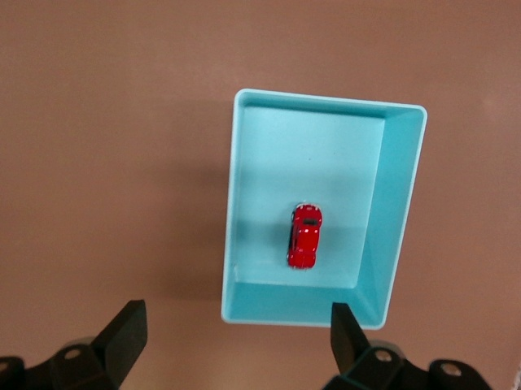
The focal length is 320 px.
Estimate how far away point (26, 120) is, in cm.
46.2
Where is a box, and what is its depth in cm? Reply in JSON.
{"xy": [399, 203], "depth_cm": 43.8}
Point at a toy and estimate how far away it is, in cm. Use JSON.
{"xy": [305, 236], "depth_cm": 46.3}
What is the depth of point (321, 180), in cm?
50.7
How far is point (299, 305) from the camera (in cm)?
49.2
